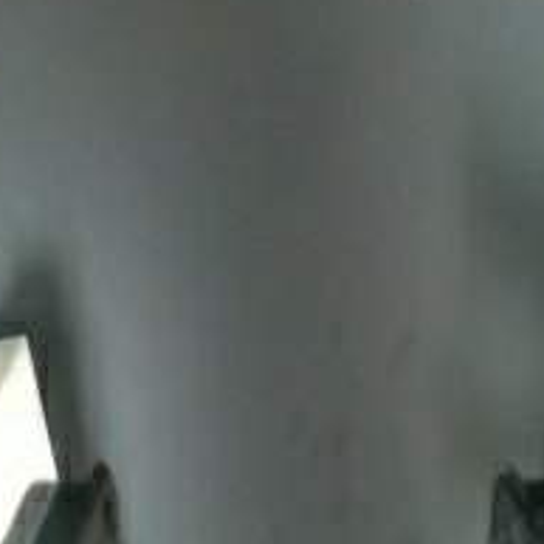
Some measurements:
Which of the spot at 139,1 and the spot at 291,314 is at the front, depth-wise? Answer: The spot at 139,1
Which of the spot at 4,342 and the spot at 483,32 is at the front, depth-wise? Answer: The spot at 483,32
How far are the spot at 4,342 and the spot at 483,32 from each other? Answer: 19.9cm
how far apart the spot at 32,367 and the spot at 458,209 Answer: 17.9cm
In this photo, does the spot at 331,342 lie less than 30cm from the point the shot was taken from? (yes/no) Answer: Yes
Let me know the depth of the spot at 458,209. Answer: 17.5cm
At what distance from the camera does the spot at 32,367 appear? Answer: 19.0cm
